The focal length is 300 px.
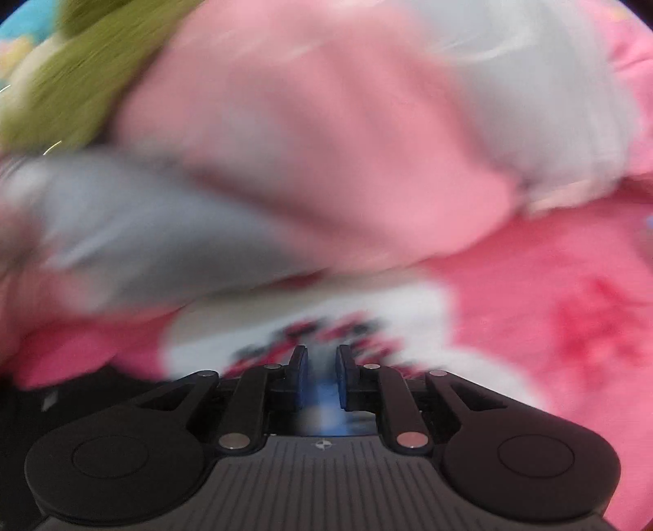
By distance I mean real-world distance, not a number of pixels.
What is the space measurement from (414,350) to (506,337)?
5.6 centimetres

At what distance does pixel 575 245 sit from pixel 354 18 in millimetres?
232

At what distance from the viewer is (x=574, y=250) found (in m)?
0.186

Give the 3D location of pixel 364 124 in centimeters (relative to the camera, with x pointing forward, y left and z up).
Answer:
(13.0, -1.8, 7.3)

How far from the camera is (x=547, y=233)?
0.665ft

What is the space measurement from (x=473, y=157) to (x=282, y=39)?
12.8 centimetres

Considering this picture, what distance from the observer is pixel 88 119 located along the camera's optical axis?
0.113 meters

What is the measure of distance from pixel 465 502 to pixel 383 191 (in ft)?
0.468

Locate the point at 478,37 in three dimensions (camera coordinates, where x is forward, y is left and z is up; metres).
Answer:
(0.099, -0.074, 0.117)

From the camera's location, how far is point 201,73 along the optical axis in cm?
11.0

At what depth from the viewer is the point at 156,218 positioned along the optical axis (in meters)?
0.132

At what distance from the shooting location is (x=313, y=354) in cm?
16.3

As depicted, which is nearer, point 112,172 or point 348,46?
point 348,46

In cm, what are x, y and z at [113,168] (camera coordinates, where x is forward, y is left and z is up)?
(12.7, 11.3, 5.9)

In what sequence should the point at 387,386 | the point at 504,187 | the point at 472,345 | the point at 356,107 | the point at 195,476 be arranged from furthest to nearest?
the point at 504,187 → the point at 472,345 → the point at 356,107 → the point at 387,386 → the point at 195,476

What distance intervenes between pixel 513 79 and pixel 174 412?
20.1 cm

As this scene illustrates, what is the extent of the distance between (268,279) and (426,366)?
10.5 centimetres

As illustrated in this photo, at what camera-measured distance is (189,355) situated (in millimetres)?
174

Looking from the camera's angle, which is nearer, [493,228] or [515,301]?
[515,301]

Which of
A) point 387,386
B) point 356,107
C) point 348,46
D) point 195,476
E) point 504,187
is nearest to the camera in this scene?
point 195,476

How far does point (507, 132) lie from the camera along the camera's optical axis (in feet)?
0.470

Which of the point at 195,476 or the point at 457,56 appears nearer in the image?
the point at 195,476

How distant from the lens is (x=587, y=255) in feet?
0.593
